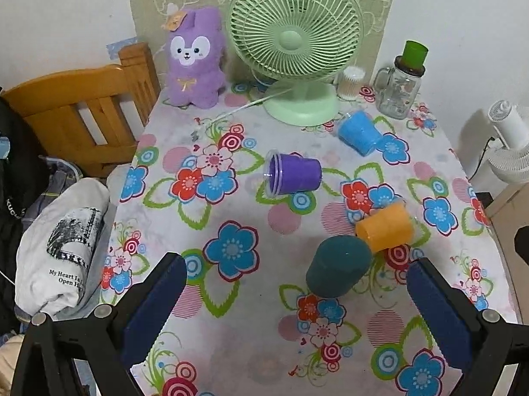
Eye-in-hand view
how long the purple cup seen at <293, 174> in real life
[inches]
Around 3.8 inches
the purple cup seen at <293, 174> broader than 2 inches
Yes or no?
Yes
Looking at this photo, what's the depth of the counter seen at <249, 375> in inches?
Around 10.8 inches
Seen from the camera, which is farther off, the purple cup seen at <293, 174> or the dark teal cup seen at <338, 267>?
The purple cup
